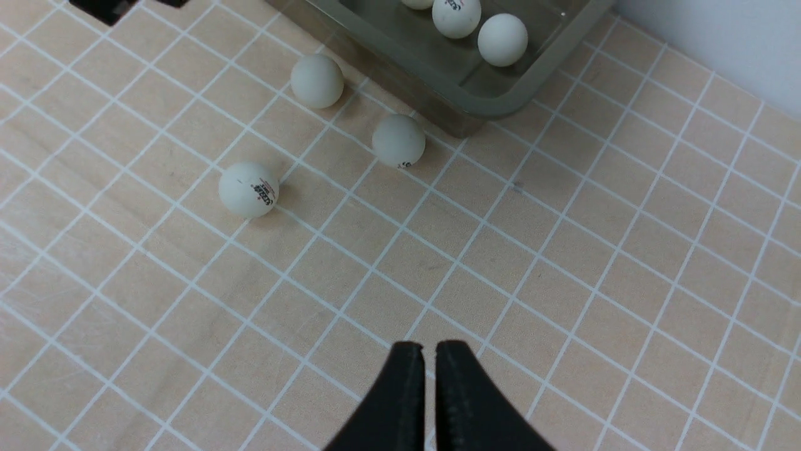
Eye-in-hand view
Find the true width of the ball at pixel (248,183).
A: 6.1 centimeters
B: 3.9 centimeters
B: 3.9 centimeters

